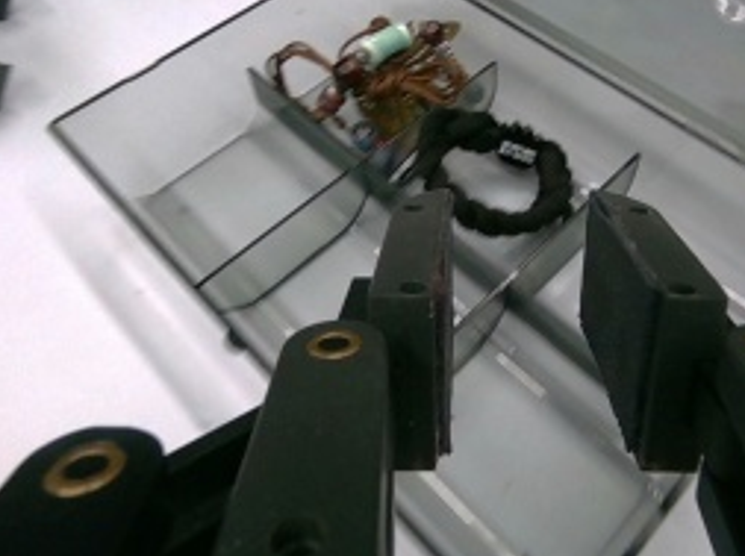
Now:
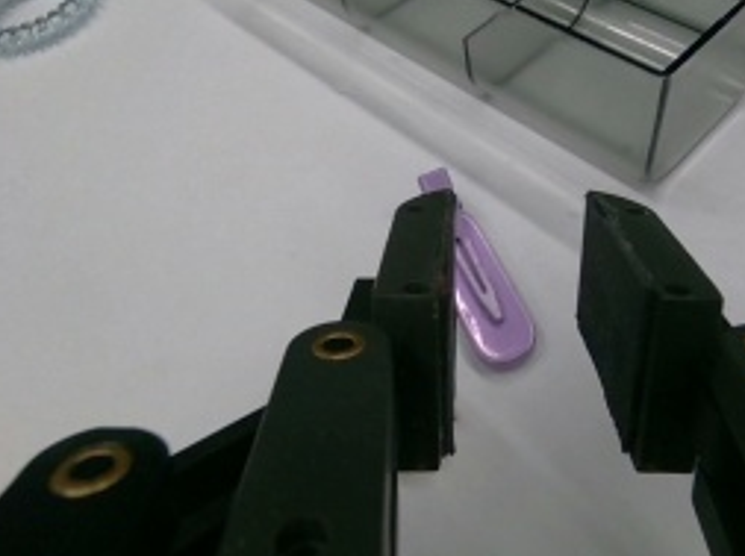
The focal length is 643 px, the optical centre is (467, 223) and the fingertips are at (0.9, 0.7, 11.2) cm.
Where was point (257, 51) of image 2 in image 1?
[110, 338]
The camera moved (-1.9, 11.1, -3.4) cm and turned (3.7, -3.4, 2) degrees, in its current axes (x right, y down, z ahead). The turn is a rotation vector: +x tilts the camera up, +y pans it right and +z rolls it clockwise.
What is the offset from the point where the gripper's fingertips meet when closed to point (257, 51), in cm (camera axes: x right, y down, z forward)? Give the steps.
Same point in image 1: (110, 338)
Lens distortion: small
Without the rotation = (110, 338) rotated by (-3.7, 3.4, -2) degrees = (159, 389)
Disparity in y = 389 - 51 = 338 px
Pixels from centre = 389 - 223 = 166 px
Depth = (focal length * move down - pixels from centre * move ahead) / disparity = (643 * 11.1 - 166 * (-3.4)) / 338 = (7137.3 - (-564.4)) / 338 = 7701.7 / 338 = 22.8 cm
Right of the camera = (x - centre x) * depth / focal length = (257 - 467) * 22.8 / 643 = -7.4 cm
Down from the camera = (y - centre y) * depth / focal length = (51 - 223) * 22.8 / 643 = -6.1 cm
Offset = (right, down, depth) - fingertips = (-7.4, -6.1, 22.8) - (0.9, 0.7, 11.2) = (-8.3, -6.8, 11.6) cm
Is that point where the fingertips would close? no
